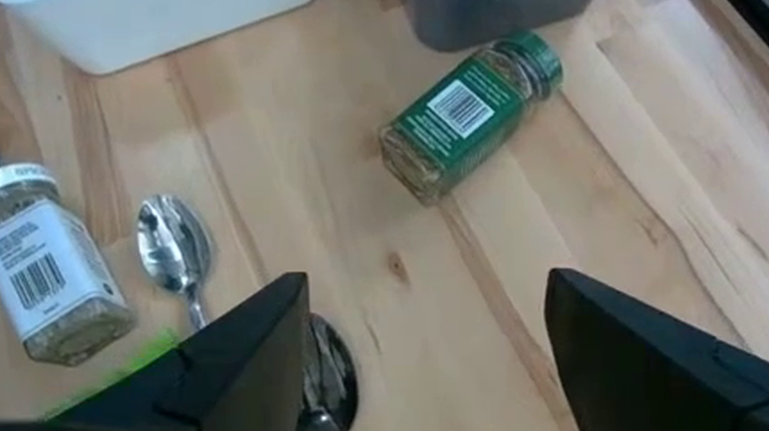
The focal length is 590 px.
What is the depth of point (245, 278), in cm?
32.9
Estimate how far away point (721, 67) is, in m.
0.365
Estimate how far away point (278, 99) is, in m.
0.373
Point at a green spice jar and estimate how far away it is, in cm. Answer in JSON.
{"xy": [469, 115], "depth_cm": 31.2}
